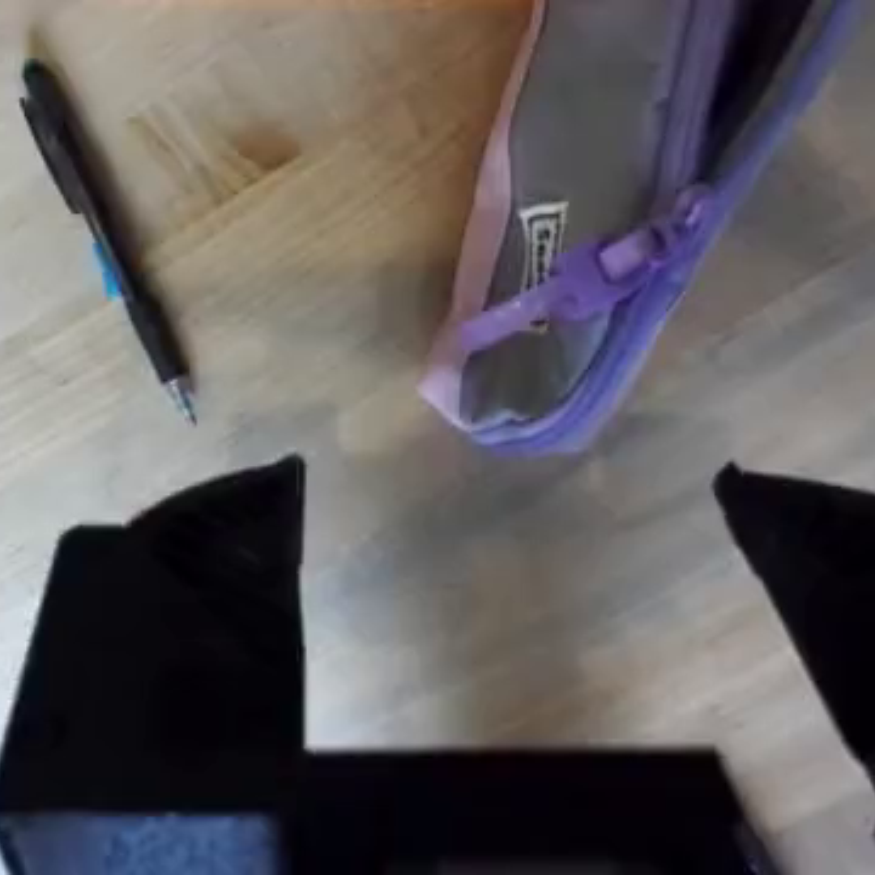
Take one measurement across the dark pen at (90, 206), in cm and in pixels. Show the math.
Real size ~ 14.4 cm
Edge pixels: (26, 65), (187, 419)
Size in the image = sqrt((187 - 26)**2 + (419 - 65)**2) = 389 px
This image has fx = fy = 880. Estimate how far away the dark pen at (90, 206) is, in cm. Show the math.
Distance from the camera = focal length * real size / size in the image = 880 * 14.4 / 389 = 32.6 cm
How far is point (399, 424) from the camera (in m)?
0.34
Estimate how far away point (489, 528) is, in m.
0.34
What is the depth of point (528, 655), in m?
0.35
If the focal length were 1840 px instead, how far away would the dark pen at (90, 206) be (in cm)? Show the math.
Distance from the camera = focal length * real size / size in the image = 1840 * 14.4 / 389 = 68.1 cm
